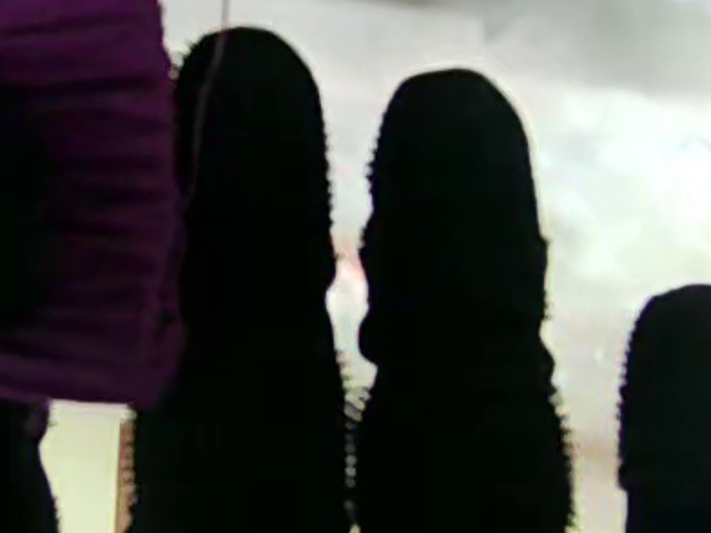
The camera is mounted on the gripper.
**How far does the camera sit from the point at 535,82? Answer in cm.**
approx. 15.3 centimetres

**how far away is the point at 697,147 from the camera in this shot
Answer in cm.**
approx. 15.8 centimetres

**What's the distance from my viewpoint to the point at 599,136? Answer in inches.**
approx. 6.4 inches

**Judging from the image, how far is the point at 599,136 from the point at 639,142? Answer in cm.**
approx. 0.6 centimetres

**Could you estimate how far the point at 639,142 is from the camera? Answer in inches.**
approx. 6.4 inches

